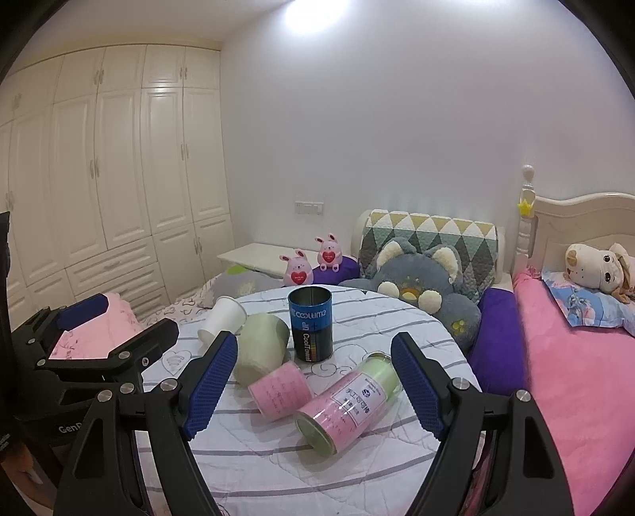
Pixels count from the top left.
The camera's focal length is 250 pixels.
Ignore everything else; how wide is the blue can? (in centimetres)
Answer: 6 centimeters
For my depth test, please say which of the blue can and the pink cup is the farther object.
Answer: the blue can
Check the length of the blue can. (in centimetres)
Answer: 13 centimeters
